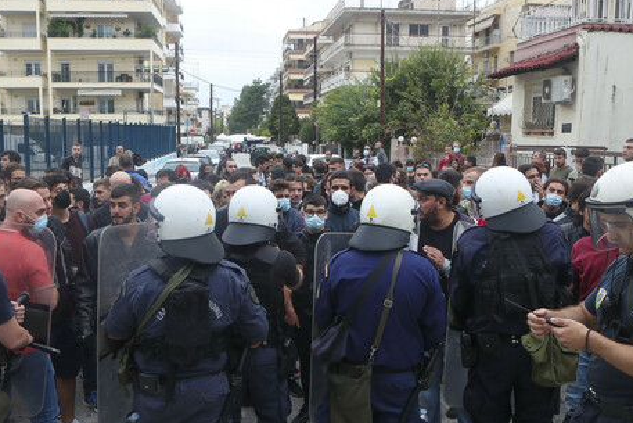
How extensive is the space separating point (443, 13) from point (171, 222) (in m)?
52.4

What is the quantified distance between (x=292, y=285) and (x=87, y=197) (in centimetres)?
311

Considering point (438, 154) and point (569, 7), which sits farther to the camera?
point (438, 154)

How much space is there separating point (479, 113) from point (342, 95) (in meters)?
10.1

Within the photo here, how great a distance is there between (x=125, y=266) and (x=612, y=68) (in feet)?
48.8

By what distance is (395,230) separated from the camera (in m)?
3.33

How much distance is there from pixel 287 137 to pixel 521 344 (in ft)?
226

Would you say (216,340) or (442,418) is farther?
(442,418)

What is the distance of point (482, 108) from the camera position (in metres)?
28.5

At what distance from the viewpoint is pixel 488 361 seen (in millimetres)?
3445

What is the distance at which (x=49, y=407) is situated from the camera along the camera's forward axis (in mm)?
3621

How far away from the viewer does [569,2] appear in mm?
18236

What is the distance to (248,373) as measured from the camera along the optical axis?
11.5 feet

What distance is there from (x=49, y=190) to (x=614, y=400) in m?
4.87

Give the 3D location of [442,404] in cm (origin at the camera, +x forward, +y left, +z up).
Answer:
(535, -107, -164)

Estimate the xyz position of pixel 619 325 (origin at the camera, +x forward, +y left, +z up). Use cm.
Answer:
(256, -122, -46)

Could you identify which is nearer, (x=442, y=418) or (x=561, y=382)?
(x=561, y=382)

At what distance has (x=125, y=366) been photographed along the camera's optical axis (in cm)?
302

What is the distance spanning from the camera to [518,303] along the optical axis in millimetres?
3329

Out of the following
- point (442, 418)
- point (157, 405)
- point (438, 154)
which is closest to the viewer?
point (157, 405)

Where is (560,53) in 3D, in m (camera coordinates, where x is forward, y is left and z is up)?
(16.25, -6.17, 4.00)

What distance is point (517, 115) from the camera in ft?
67.1

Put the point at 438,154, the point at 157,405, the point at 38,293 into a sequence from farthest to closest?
the point at 438,154, the point at 38,293, the point at 157,405
